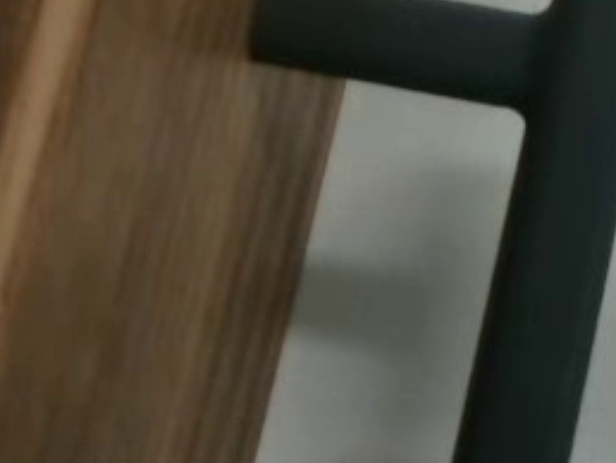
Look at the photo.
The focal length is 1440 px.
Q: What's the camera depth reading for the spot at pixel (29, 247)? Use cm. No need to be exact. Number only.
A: 15
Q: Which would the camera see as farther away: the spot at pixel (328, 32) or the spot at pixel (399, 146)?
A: spot at pixel (399, 146)
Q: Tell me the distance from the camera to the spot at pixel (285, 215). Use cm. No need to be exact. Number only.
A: 25
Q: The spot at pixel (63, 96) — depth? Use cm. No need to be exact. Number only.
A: 15
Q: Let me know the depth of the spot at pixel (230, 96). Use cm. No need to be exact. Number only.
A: 20
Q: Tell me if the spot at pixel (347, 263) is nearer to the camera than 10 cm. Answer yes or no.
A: No.
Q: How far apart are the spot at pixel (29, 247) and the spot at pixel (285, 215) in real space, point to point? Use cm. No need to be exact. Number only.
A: 10
